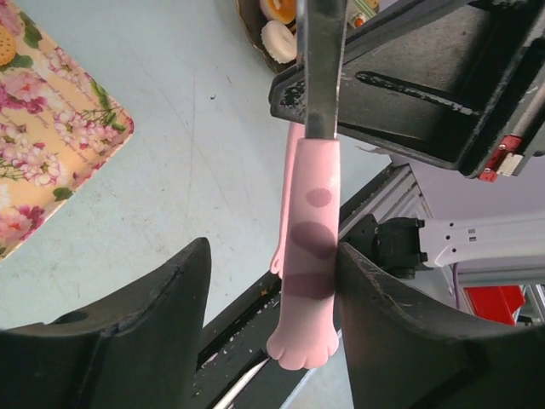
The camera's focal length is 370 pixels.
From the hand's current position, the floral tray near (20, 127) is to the left.
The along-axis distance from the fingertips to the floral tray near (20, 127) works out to 0.205 m.
